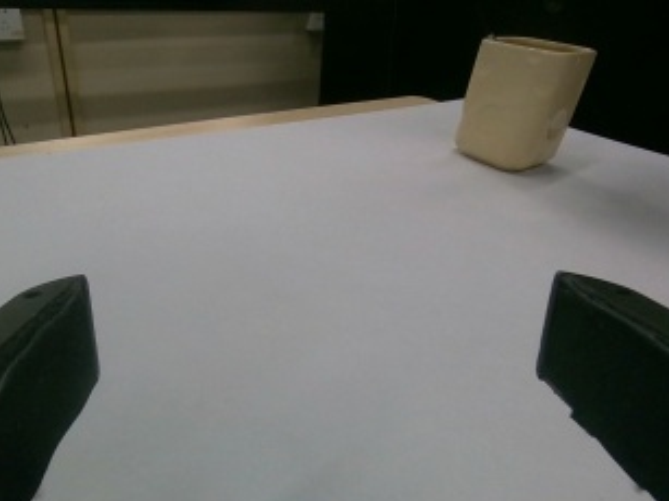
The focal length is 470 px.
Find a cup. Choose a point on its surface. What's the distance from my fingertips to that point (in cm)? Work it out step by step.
Where the fingertips would meet: at (311, 293), depth ~ 11.4 cm
Cup: at (524, 101), depth ~ 41.9 cm
Ahead = object depth - fingertip depth = 41.9 - 11.4 = 30.5 cm
Right of the fingertips ~ 21.6 cm
Down from the fingertips ~ -15.1 cm
Total distance = sqrt(ahead**2 + right**2 + down**2) = sqrt(30.5**2 + 21.6**2 + (-15.1)**2) = 40.3 cm
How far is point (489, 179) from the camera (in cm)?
43.7
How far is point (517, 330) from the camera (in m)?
0.257
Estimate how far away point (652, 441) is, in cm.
6.9
